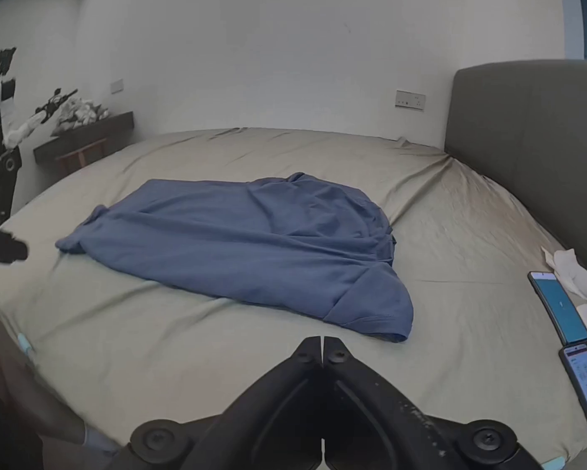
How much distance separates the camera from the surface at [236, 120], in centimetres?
140.0
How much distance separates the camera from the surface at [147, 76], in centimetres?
130.5
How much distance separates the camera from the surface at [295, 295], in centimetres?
27.1
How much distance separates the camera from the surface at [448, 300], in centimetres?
26.4
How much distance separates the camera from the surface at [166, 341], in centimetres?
23.1
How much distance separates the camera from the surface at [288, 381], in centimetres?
7.3
